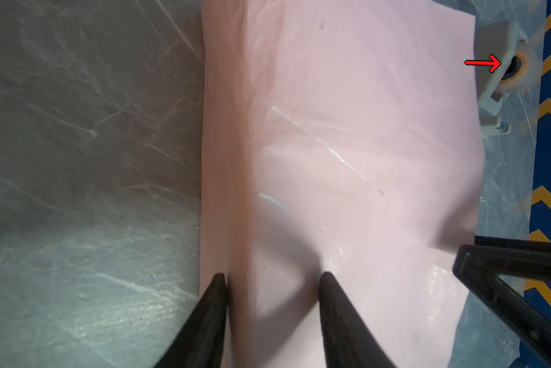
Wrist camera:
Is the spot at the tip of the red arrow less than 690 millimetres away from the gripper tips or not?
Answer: yes
